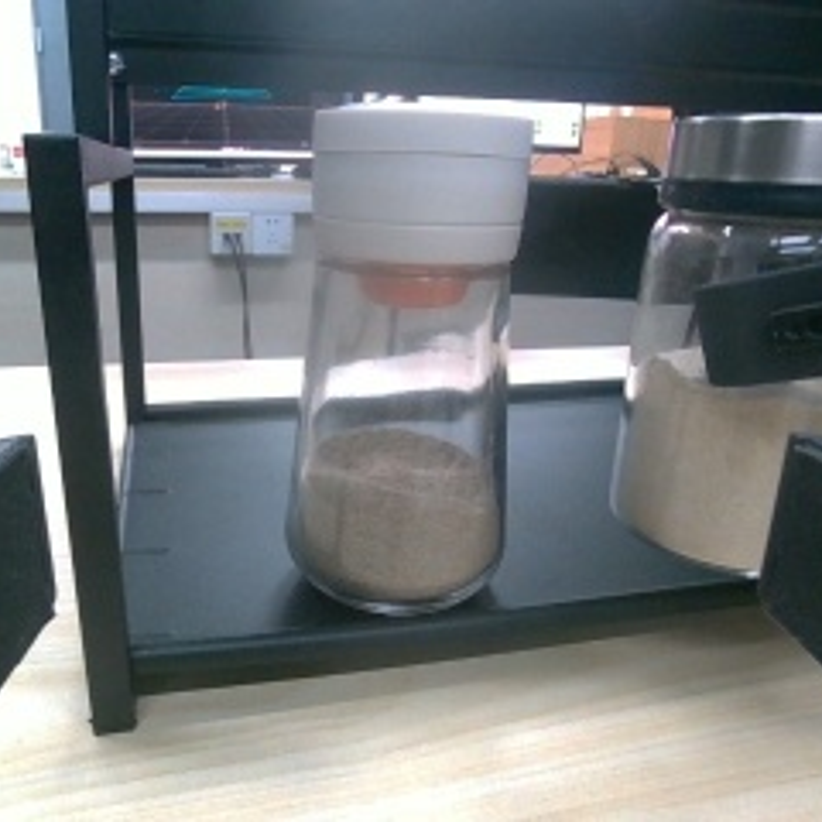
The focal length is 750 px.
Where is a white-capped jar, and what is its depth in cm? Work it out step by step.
Location: (405, 344)
Endpoints: (389, 614), (424, 109)
Size in pixels = √((424 − 389)² + (614 − 109)²) = 506 px
Physical size ≈ 16.3 cm
Depth = focal length × physical size ÷ size in pixels = 750 × 16.3 ÷ 506 = 24.2 cm
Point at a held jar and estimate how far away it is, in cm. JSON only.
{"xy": [731, 467], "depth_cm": 23.1}
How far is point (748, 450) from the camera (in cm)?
22.8
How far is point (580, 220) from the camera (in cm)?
114.4
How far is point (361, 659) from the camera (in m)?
0.26
